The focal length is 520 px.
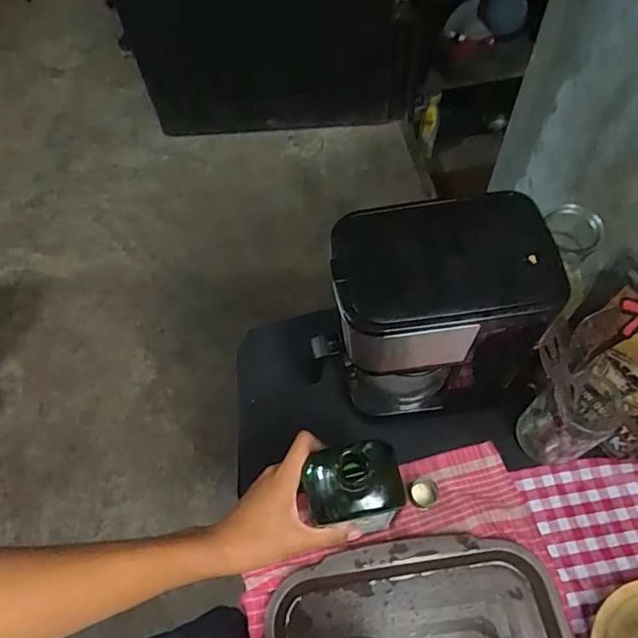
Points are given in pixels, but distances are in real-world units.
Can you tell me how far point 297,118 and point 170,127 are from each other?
603 millimetres

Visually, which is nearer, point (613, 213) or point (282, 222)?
point (613, 213)

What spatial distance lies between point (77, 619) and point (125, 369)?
4.040 feet

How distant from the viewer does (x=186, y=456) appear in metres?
1.33

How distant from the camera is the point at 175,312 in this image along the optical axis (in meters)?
1.66

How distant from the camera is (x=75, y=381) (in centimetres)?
150.6

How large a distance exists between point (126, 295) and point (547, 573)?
1.46 metres

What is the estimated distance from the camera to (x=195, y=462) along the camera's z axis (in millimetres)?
1321

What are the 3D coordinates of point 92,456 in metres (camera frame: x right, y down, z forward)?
(-0.612, 0.370, 1.392)

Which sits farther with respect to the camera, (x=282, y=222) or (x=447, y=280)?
(x=282, y=222)

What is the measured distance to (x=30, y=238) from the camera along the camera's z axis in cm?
174.7

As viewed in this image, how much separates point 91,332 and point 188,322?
0.975 ft

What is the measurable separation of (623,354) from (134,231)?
162.2cm

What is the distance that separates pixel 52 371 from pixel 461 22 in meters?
2.24

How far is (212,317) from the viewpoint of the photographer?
5.391ft

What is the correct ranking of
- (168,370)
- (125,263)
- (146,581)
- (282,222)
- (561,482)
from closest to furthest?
(146,581) → (561,482) → (168,370) → (125,263) → (282,222)

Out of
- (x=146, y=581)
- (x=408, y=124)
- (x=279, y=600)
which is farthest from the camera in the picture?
(x=408, y=124)

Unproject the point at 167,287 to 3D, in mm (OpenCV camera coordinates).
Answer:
(-500, -105, 1703)

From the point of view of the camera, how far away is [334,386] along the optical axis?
0.67m

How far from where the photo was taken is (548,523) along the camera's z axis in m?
0.59

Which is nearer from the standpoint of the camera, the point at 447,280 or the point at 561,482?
the point at 447,280

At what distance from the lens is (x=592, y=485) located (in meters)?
0.61

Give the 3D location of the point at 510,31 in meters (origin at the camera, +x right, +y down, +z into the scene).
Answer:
(0.910, -1.364, 2.446)
